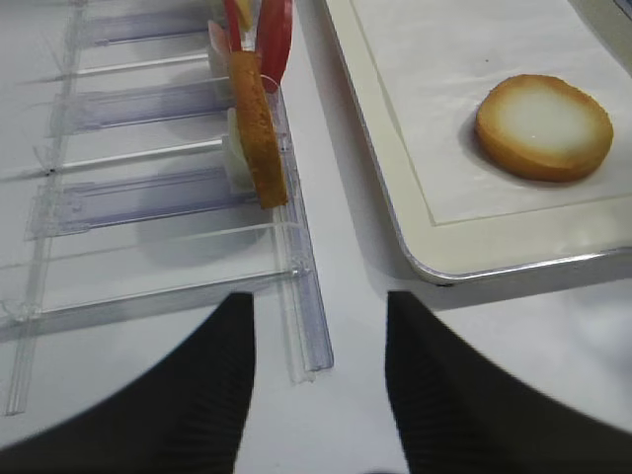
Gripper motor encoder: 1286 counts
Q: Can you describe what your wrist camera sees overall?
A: I see a pale work surface with a clear rack on the left, holding a few upright items including a brown slab and something red. On the right is a cream tray with a white lining and a round golden-brown item on it. The dark, blurry tips of my gripper are at the bottom of the view.
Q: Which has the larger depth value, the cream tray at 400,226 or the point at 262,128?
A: The cream tray.
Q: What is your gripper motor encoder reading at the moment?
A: 1286 counts
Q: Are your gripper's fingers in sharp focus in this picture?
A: No, they look dark and blurry.
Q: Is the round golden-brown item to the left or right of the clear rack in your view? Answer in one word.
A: Right
